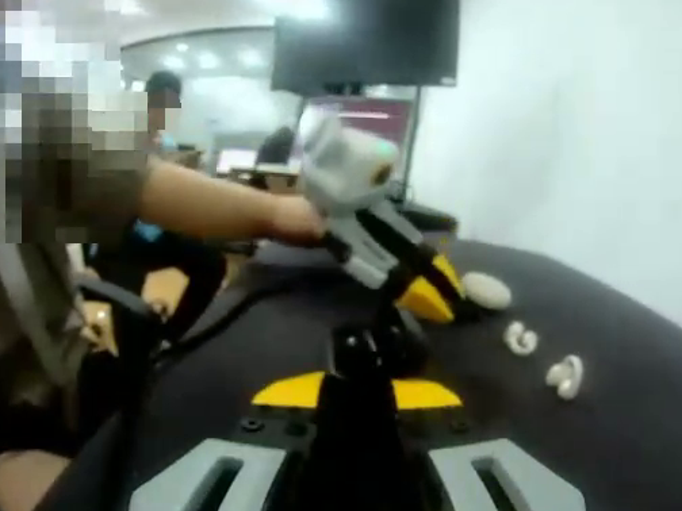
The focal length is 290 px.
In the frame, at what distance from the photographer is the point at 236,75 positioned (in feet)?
7.494

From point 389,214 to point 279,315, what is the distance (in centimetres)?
14.5

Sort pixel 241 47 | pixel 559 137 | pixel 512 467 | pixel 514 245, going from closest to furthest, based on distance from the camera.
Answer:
pixel 512 467 < pixel 559 137 < pixel 514 245 < pixel 241 47

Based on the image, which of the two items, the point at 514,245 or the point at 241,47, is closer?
the point at 514,245

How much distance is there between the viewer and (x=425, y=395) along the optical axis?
8.7 cm

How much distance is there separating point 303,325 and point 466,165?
4.407ft

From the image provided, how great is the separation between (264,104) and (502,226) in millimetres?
2337

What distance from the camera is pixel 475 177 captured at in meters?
1.171

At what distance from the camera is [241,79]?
2299 millimetres

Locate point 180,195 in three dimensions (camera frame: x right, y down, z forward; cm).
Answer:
(-18.6, -6.8, 29.1)

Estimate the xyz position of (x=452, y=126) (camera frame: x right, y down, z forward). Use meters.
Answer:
(0.635, -0.743, 1.443)

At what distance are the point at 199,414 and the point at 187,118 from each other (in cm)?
311.3

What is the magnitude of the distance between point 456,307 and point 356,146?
0.529ft

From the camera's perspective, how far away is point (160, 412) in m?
0.096

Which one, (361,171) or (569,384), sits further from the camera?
(361,171)

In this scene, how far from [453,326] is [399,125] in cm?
62.1

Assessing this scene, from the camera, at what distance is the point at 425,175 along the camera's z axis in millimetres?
1887

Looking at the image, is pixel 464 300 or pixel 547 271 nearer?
pixel 464 300

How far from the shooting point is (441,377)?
15.5 cm

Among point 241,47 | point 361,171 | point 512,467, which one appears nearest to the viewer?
point 512,467

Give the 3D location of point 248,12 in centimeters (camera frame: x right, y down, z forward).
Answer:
(-98.6, -241.8, 200.3)

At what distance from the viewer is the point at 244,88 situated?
7.632ft

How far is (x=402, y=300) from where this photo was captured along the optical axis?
228 mm
